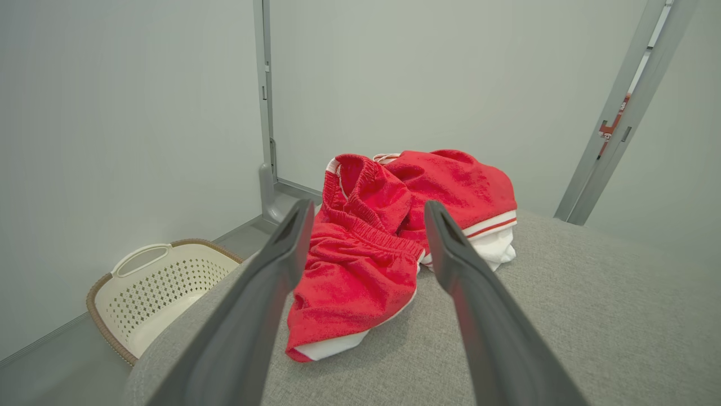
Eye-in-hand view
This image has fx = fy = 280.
| more distant of the spot at [481, 64] / the spot at [365, 292] | the spot at [481, 64] |
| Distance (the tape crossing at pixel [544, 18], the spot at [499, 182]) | not found |
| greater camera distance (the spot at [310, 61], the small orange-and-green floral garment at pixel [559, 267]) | not visible |
| depth reading for the spot at [239, 44] | 618 mm |
| direct distance the spot at [568, 85]–the red garment at pixel [388, 237] | 642 mm |
